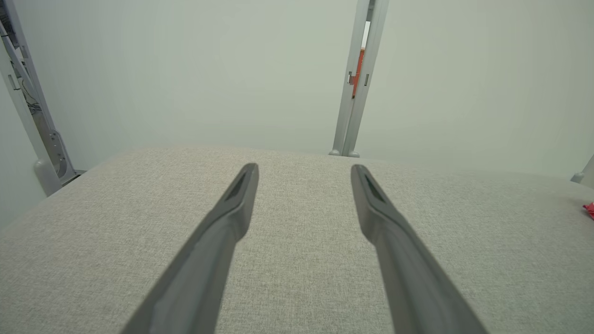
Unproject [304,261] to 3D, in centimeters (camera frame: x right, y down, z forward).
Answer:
(0.9, 9.8, 24.3)

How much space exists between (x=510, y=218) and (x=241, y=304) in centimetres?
38.9

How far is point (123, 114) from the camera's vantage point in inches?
29.35

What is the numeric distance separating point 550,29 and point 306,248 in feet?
3.121

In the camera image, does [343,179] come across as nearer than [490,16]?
Yes

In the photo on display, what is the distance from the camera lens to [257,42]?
2.099ft

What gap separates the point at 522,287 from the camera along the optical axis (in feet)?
0.771

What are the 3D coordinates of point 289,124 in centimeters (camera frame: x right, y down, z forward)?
(-2.3, -14.4, 76.2)

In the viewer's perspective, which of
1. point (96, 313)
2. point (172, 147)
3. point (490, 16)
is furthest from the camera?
point (490, 16)

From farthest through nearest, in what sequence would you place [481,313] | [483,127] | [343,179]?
[483,127] > [343,179] > [481,313]

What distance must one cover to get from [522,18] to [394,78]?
385mm

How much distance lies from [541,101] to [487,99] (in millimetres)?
194

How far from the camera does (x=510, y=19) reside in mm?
602

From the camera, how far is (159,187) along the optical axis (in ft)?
1.092

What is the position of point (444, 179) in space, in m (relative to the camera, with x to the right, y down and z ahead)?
(0.275, 0.023, 0.424)

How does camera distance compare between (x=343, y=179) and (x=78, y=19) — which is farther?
(x=78, y=19)

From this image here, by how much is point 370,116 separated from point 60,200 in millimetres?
755

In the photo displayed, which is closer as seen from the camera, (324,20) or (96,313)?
(96,313)

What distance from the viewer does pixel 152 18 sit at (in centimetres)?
60.8

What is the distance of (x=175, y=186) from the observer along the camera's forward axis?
33.6 centimetres

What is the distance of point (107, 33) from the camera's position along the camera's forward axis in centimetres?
62.4

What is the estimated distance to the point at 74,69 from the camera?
67.2 cm

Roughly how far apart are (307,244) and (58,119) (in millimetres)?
1004
